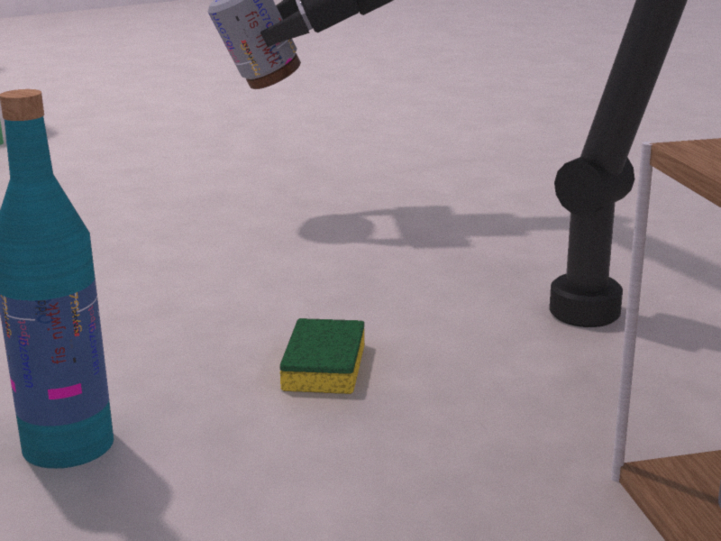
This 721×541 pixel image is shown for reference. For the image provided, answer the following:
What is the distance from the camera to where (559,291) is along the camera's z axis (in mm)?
1098

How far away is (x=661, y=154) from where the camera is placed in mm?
713

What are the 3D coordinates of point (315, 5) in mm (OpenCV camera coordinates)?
(-53, -315, 1252)

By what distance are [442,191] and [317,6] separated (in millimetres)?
374

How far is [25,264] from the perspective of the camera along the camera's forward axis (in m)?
0.79

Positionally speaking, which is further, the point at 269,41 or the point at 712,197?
the point at 269,41

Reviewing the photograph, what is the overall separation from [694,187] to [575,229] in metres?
0.40

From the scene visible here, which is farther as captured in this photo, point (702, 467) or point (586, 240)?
point (586, 240)

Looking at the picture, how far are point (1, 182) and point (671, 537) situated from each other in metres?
1.18

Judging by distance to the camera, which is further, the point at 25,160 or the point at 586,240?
the point at 586,240

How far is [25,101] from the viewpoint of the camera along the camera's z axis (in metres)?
0.77

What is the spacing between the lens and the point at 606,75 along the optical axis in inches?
88.42

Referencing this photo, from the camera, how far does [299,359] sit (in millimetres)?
974

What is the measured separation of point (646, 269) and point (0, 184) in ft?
3.11

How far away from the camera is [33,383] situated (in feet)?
2.72

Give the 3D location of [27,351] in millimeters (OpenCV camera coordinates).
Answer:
(-260, 63, 819)

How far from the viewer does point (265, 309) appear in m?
1.14
